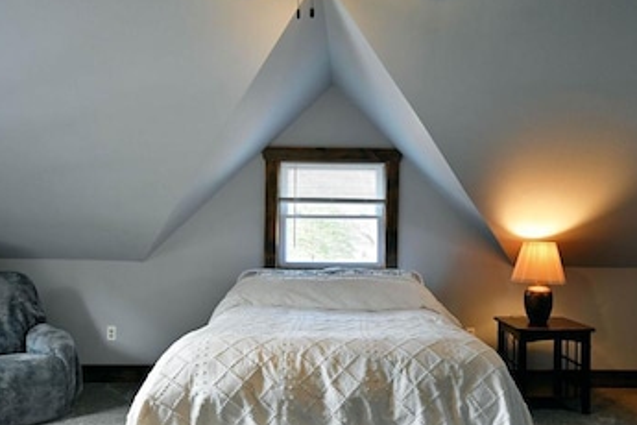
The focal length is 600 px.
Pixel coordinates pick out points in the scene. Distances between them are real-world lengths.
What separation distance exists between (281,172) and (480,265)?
1.69m

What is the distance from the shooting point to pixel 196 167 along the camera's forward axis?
3809mm

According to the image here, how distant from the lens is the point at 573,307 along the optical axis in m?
4.50

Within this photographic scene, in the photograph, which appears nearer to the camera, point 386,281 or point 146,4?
point 146,4

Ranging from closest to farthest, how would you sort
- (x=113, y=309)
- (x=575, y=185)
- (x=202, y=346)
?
(x=202, y=346), (x=575, y=185), (x=113, y=309)

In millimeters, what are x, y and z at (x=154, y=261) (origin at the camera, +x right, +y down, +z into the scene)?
(-1231, 377, 4631)

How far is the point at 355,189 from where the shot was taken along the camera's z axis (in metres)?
4.68

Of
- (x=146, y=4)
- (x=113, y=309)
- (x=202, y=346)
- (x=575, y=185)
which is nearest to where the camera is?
(x=202, y=346)

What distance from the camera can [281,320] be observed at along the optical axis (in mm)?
3176

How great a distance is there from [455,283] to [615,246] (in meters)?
1.20

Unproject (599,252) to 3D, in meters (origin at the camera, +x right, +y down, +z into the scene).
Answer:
(2.09, 0.30, 4.32)

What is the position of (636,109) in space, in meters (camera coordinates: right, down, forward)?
(1.80, -0.58, 3.30)

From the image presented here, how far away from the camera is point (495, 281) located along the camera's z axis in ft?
14.9

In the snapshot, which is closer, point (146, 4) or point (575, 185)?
point (146, 4)

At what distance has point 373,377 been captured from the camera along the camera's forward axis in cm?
239

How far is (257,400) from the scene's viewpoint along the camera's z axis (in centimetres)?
235

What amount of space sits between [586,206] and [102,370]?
367 cm

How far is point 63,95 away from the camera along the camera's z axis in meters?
3.43

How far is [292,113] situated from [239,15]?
4.52ft

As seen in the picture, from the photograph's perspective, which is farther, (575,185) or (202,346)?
(575,185)

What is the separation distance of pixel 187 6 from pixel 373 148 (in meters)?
1.95

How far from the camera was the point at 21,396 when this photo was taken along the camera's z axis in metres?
3.41

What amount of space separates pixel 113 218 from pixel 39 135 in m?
0.77
